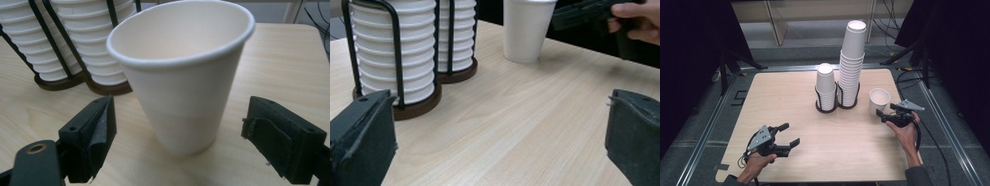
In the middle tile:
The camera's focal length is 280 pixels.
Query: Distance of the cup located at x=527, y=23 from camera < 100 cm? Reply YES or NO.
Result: YES
